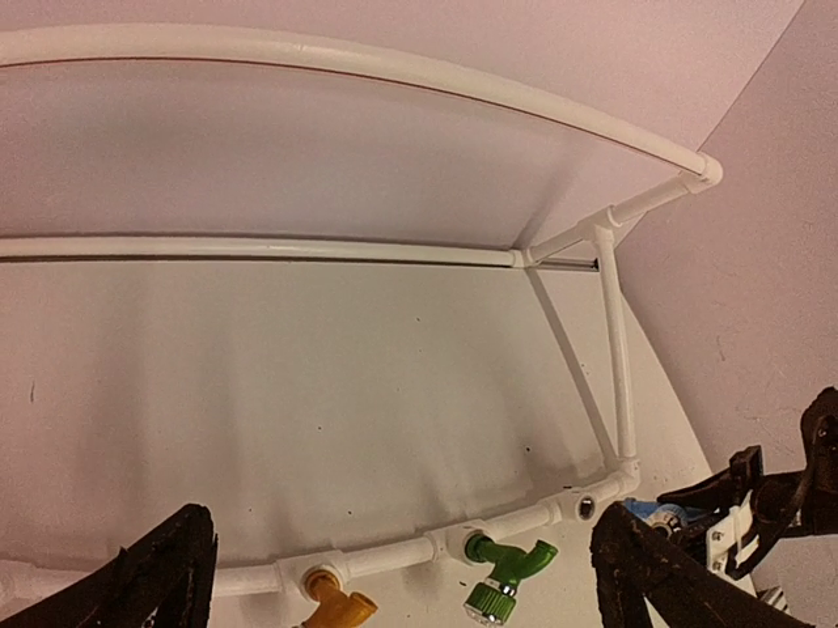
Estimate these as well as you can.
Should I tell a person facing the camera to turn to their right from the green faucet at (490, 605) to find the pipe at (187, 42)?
yes
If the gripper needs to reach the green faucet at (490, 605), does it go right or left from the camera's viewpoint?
right
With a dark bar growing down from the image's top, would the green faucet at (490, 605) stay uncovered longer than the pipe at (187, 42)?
yes
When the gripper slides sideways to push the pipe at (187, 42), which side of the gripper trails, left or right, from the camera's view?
right
